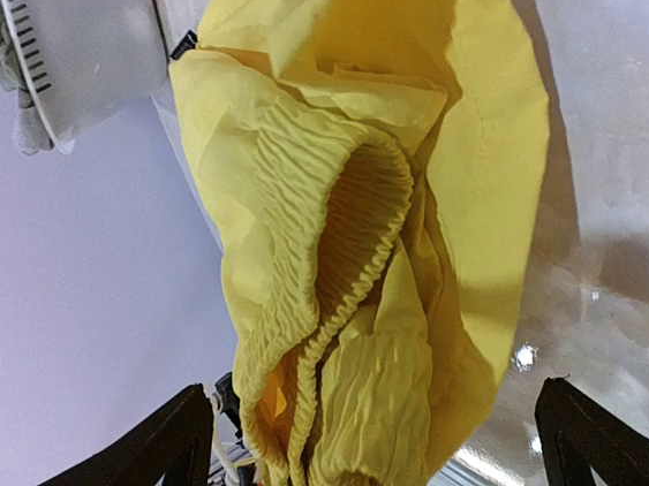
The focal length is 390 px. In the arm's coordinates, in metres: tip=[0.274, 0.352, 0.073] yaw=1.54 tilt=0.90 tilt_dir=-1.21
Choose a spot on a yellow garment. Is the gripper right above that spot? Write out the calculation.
Yellow garment: at (362, 100)
Spot straight below the gripper: (477, 320)
Offset right in the image ≈ -0.053 m
Offset up in the image ≈ 0.050 m
Image right, in the arm's axes = (cos(yaw), sin(yaw)) = (cos(1.54), sin(1.54)) = (0.031, 1.000)
Image up, in the arm's axes = (-sin(yaw), cos(yaw)) = (-1.000, 0.031)
Move = offset right × image right + offset up × image up = -0.053 × (0.031, 1.000) + 0.050 × (-1.000, 0.031) = (-0.052, -0.051) m
Target = tip + move = (0.274, 0.352) + (-0.052, -0.051) = (0.222, 0.301) m
Distance to move = √((-0.052)² + (-0.051)²) = 0.073 m
Lined up (within 0.02 m)? 0.073 ≥ 0.02, so no
